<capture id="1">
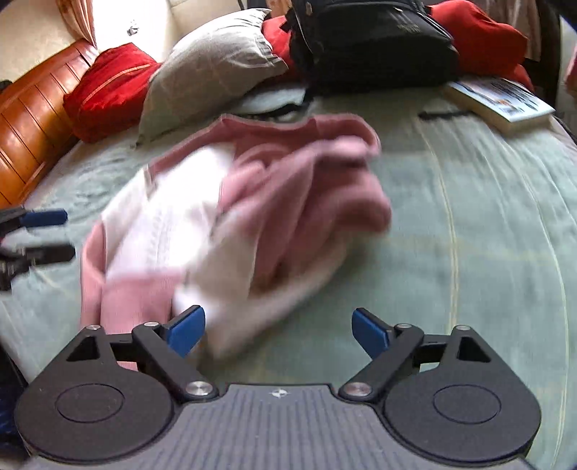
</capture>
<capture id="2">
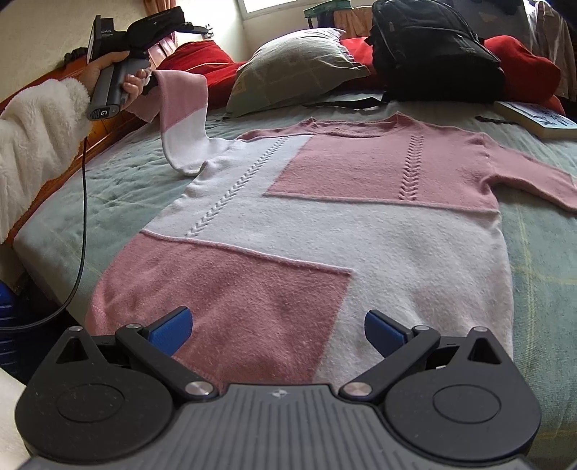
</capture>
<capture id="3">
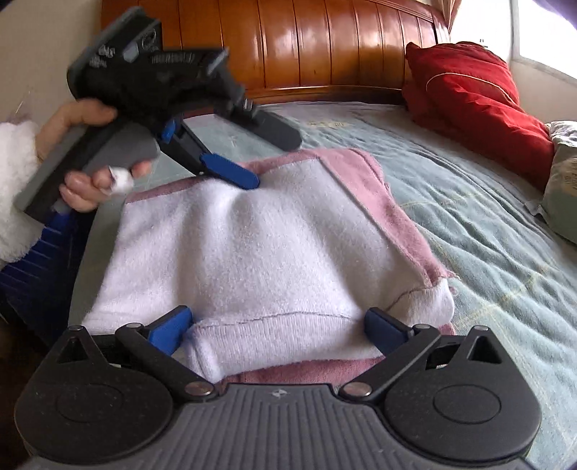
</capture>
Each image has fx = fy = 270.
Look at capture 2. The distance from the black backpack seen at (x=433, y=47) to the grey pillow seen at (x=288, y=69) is 16.2 in.
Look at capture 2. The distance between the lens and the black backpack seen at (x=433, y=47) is 15.9 in.
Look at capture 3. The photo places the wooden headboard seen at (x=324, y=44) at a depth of 28.7 in.
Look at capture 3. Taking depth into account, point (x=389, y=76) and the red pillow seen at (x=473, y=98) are 19.7 in apart.
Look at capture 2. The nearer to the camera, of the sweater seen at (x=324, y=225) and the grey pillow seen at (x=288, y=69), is the sweater.
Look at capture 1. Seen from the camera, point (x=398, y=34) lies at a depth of 12.7 in.
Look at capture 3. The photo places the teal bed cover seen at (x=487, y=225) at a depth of 10.7 in.
